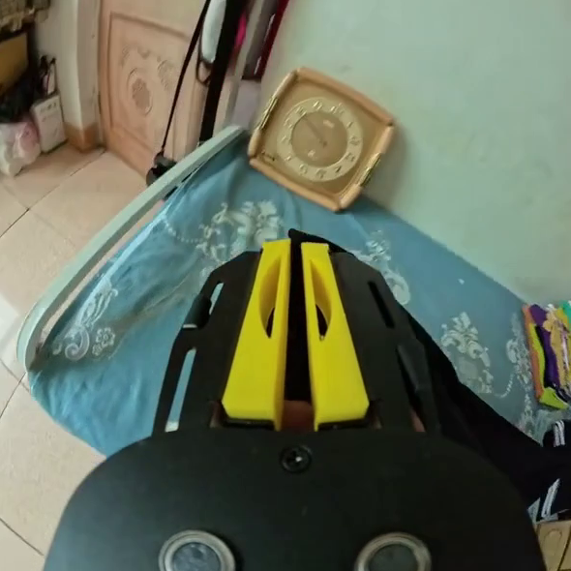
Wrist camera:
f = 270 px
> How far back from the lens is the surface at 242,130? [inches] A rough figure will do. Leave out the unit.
36
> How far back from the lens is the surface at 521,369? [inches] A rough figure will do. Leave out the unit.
36
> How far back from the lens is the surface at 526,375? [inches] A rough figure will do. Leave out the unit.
36
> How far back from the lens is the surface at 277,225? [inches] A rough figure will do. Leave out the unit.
33
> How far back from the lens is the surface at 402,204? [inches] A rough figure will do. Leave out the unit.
41
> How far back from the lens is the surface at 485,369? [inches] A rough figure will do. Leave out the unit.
33
